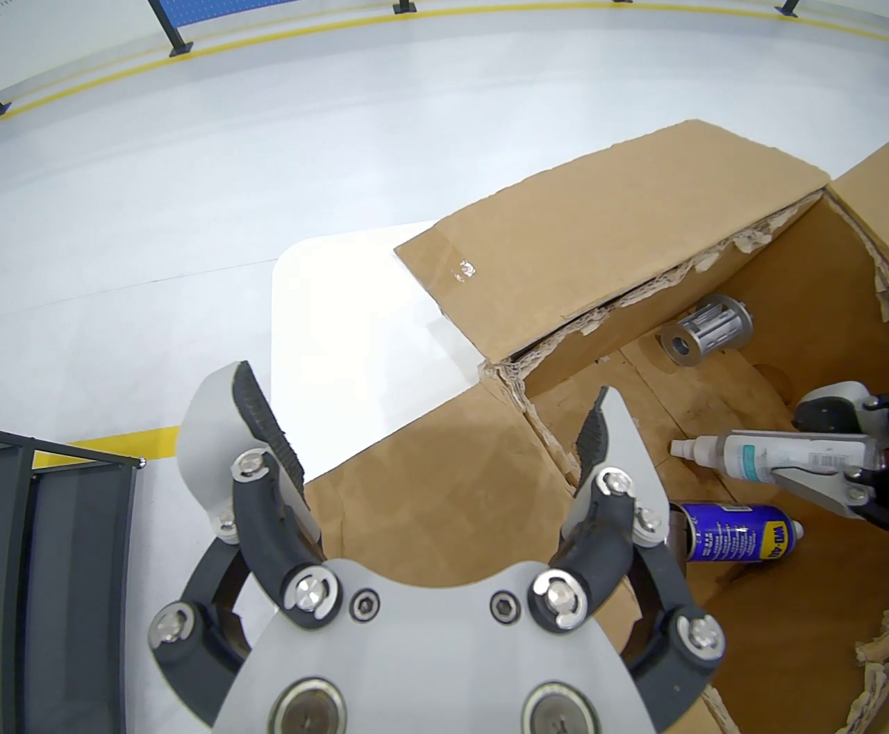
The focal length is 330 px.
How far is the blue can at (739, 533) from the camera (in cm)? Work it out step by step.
Real size ≈ 4.2 cm
Edge pixels: (739, 562), (740, 505)
Size in pixels = √((740 - 739)² + (562 - 505)²) = 57 px
Depth = focal length · real size / size in pixels = 330 · 4.2 / 57 = 24.3 cm
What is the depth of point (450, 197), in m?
1.335
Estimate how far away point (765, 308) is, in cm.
28.8
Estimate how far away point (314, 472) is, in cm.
29.9
